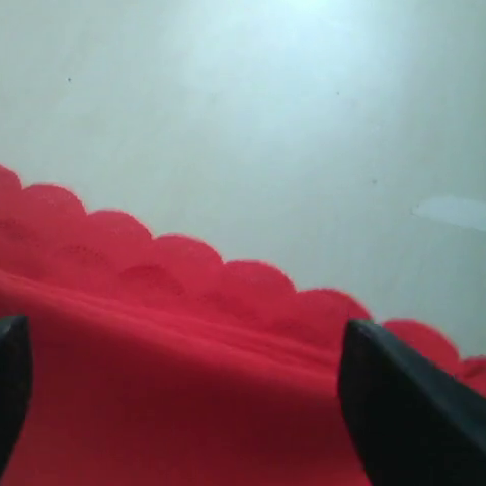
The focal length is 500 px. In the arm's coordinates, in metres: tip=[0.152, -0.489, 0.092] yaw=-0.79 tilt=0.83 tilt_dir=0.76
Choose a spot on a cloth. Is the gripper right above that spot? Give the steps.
Cloth: at (167, 406)
Spot straight below the gripper: (183, 406)
Error right in the image ≈ -0.006 m
Error up in the image ≈ 0.001 m
Image right, in the arm's axes = (cos(yaw), sin(yaw)) = (cos(-0.79), sin(-0.79)) = (0.704, -0.710)
Image up, in the arm's axes = (-sin(yaw), cos(yaw)) = (0.710, 0.704)
Move = error right · image right + error up · image up = -0.006 · (0.704, -0.710) + 0.001 · (0.710, 0.704) = (-0.004, 0.005) m
Goal = tip + move = (0.152, -0.489) + (-0.004, 0.005) = (0.148, -0.484) m
Length of the move = √((-0.004)² + 0.005²) = 0.006 m
Lined up (within 0.02 m)? 0.006 < 0.02, so yes
